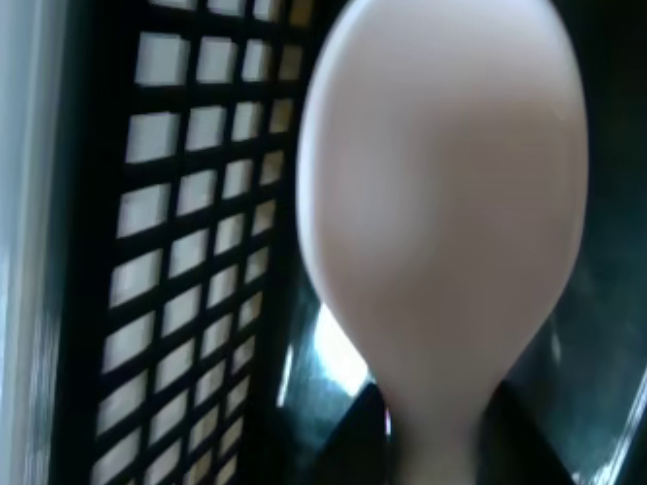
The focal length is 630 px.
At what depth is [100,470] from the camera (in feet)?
0.406

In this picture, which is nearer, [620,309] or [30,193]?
[30,193]

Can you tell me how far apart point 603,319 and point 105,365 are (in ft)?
0.370

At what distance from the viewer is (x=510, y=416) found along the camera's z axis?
8.1 cm

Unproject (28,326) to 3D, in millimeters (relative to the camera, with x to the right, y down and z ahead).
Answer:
(-41, 12, 99)

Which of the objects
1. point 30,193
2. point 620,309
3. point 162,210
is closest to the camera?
point 30,193

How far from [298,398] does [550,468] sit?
121 mm

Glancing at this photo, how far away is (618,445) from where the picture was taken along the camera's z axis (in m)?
0.160

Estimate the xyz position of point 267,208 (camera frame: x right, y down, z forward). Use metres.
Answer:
(-0.013, -0.008, 0.154)

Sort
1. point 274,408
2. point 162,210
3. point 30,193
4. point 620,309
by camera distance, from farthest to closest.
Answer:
point 274,408 > point 620,309 > point 162,210 > point 30,193

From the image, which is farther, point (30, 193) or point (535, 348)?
point (535, 348)

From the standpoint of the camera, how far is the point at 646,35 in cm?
13.2

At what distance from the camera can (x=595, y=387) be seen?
0.157 m

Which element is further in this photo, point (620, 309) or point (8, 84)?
point (8, 84)

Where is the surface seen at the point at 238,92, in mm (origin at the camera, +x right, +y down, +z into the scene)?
(-16, -30, 126)

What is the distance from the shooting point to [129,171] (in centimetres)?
10.4

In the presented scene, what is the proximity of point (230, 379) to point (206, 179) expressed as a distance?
2.33 inches

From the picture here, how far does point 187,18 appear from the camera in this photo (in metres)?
0.105

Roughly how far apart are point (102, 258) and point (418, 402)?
0.054 metres

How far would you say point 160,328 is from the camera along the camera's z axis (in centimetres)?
12.8

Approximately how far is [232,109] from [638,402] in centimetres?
12.3

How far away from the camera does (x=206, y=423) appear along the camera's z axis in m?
0.159
